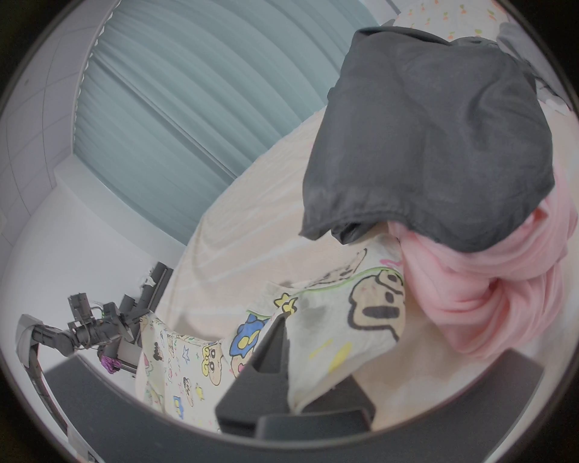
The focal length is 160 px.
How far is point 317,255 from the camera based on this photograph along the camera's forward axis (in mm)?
161

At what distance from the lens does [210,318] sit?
0.233 m

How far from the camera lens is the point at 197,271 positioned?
440 millimetres

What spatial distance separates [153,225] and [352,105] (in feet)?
8.845

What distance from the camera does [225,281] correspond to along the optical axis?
27.3 cm

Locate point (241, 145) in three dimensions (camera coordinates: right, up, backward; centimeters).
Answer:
(-39.9, 71.2, -116.3)

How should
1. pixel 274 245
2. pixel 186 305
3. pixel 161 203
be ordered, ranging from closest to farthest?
pixel 274 245
pixel 186 305
pixel 161 203

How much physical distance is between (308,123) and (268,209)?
53.8cm

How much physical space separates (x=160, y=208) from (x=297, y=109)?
6.366ft

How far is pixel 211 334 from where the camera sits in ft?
0.673

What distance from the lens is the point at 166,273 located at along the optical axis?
1.823 metres

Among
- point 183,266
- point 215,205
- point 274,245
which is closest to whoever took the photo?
point 274,245

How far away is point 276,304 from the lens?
0.138 metres

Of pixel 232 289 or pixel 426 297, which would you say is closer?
pixel 426 297

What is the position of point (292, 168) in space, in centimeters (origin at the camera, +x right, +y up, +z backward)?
(0.8, 15.7, -37.6)

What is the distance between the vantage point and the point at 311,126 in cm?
54.3

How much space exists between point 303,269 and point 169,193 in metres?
1.997

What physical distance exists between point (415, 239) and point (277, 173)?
425mm

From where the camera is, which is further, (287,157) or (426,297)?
(287,157)

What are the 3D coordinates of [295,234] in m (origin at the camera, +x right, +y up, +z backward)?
(0.009, -0.004, -0.208)

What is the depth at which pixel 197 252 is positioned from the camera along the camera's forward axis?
23.19 inches

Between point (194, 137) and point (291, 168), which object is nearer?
point (291, 168)

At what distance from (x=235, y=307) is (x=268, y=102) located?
1.255 metres
